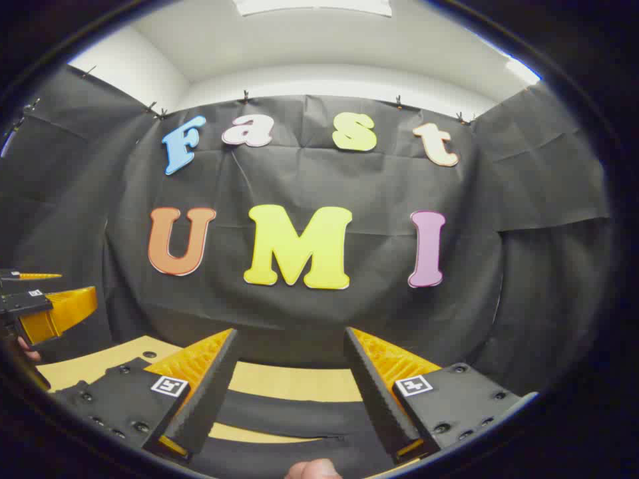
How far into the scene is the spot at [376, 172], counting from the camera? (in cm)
79.7cm
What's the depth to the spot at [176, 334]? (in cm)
60.4cm
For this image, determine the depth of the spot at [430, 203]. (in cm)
77.4cm
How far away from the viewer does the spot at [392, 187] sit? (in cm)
78.3cm
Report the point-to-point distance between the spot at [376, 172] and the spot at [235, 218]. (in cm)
58.4cm
